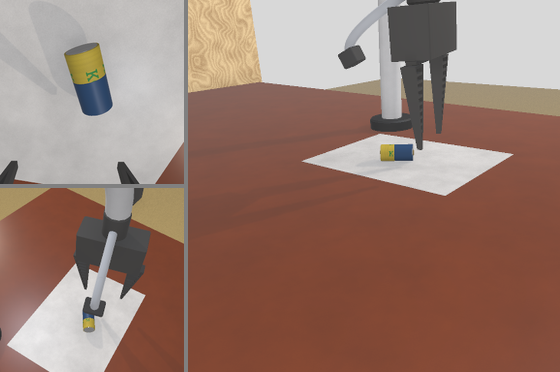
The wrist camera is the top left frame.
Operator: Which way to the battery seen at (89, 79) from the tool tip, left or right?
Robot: right
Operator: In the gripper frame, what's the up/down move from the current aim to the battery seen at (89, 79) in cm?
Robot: up: 6.5
